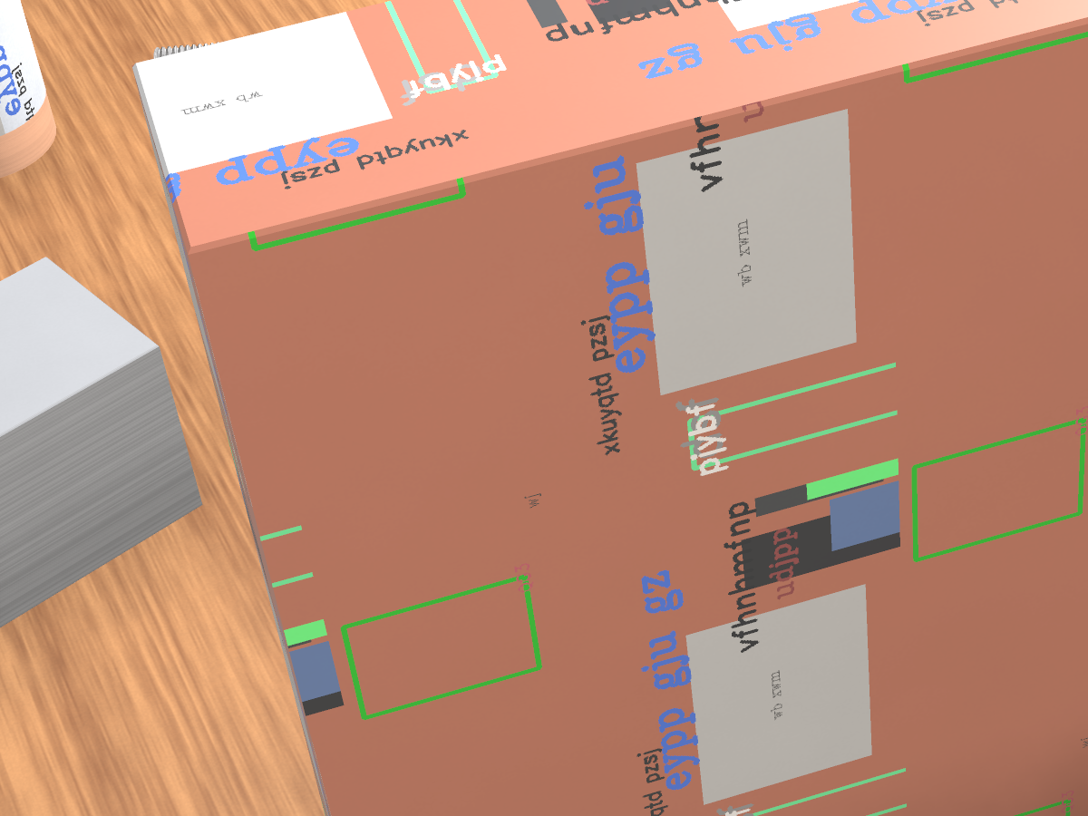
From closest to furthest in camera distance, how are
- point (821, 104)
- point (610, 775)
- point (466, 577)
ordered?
point (821, 104)
point (466, 577)
point (610, 775)

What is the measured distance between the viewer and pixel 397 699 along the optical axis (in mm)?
478

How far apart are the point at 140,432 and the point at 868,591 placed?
0.23 m

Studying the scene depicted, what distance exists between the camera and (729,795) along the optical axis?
522mm

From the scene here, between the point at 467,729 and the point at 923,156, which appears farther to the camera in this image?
the point at 467,729

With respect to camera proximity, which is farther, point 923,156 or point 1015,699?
point 1015,699

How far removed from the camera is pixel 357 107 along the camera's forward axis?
42.8 centimetres

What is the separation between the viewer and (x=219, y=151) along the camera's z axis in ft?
1.39

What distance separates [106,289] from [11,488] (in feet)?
0.46

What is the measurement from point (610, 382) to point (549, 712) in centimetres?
8.1

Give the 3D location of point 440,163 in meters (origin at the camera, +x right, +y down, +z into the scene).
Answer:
(-0.017, -0.041, 0.412)

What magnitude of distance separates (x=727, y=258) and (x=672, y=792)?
135 mm

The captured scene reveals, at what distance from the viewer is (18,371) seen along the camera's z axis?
2.096 feet

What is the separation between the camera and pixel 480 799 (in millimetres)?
502

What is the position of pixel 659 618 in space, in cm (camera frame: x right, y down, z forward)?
(2.3, 4.1, 48.4)

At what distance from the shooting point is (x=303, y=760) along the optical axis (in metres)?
0.60

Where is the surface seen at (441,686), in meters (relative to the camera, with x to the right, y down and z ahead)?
(-0.020, 0.054, 0.479)

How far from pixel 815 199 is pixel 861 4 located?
3.6 centimetres

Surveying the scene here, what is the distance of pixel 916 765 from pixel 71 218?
0.37 meters

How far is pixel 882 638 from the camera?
19.91 inches

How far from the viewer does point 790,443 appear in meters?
0.47

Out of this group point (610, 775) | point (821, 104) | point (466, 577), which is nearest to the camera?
point (821, 104)

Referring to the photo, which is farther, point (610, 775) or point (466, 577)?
point (610, 775)
